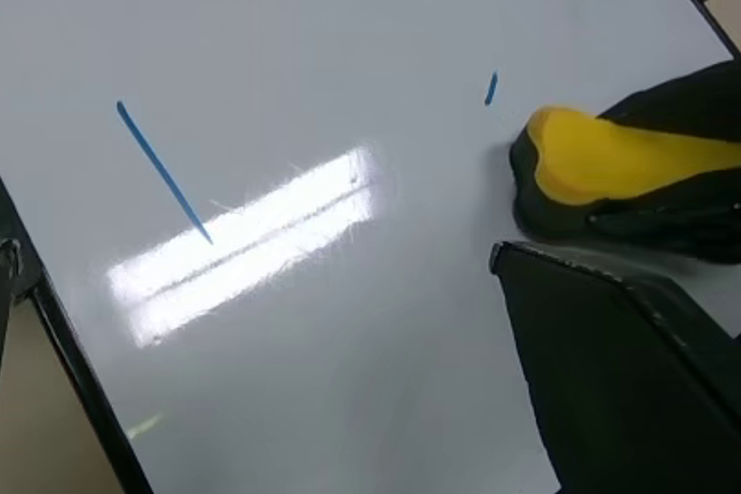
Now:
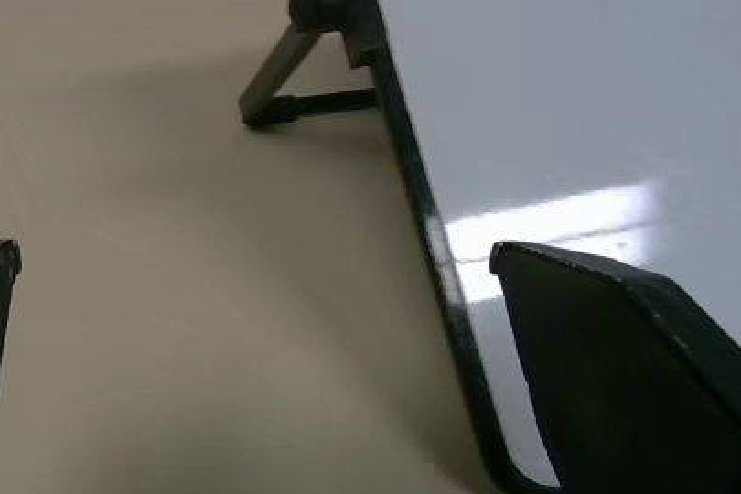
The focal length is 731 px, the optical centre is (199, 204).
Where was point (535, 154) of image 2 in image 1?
[218, 360]
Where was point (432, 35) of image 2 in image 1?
[91, 259]
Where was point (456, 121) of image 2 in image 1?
[133, 349]
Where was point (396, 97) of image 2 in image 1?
[66, 341]
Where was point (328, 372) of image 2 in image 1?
out of view
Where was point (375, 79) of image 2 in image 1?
[42, 323]
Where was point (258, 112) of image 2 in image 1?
out of view
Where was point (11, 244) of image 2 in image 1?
on the gripper
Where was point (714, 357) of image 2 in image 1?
on the gripper
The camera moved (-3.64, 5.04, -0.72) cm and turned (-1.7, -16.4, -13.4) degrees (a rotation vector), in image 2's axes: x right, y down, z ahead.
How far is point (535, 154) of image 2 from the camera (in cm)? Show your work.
Match in image 1: (218, 360)
Lens distortion: small
Corrected for the turn = (218, 360) rotated by (1.7, 16.4, 13.4) degrees = (396, 369)
Disparity in y = 369 - 154 = 215 px
Pixels from centre = 369 - 204 = 165 px
Depth = (focal length * move down - pixels from centre * move ahead) / disparity = (731 * 5.04 - 165 * (-0.72)) / 215 = (3684.24 - (-118.8)) / 215 = 3803.04 / 215 = 17.7 cm
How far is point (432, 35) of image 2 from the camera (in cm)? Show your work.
Match in image 1: (91, 259)
Lens distortion: small
Corrected for the turn = (91, 259) rotated by (1.7, 16.4, 13.4) degrees = (293, 235)
Disparity in y = 235 - 35 = 200 px
Pixels from centre = 235 - 204 = 31 px
Depth = (focal length * move down - pixels from centre * move ahead) / disparity = (731 * 5.04 - 31 * (-0.72)) / 200 = (3684.24 - (-22.32)) / 200 = 3706.56 / 200 = 18.5 cm
